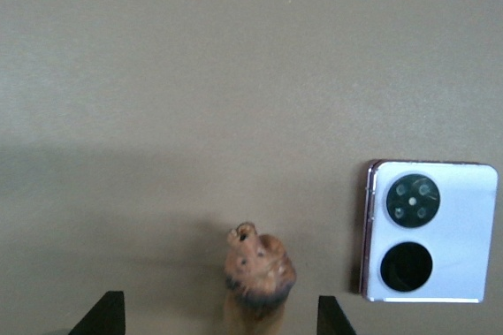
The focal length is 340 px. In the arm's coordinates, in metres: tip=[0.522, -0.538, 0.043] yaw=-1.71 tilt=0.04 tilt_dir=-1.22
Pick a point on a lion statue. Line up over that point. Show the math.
Lion statue: pixel (255, 312)
Going straight down, the gripper lands at: (222, 309)
Gap right in the image ≈ 0.015 m
Gap up in the image ≈ 0.009 m
Image right, in the arm's axes = (cos(yaw), sin(yaw)) = (cos(-1.71), sin(-1.71)) = (-0.139, -0.990)
Image up, in the arm's axes = (-sin(yaw), cos(yaw)) = (0.990, -0.139)
Move = gap right * image right + gap up * image up = 0.015 * (-0.139, -0.990) + 0.009 * (0.990, -0.139) = (0.007, -0.016) m
New position = tip + move = (0.522, -0.538) + (0.007, -0.016) = (0.529, -0.554) m
Length of the move = sqrt(0.007^2 + (-0.016)^2) = 0.017 m
Lined up before moving (within 0.02 m)? 0.017 < 0.02, so yes
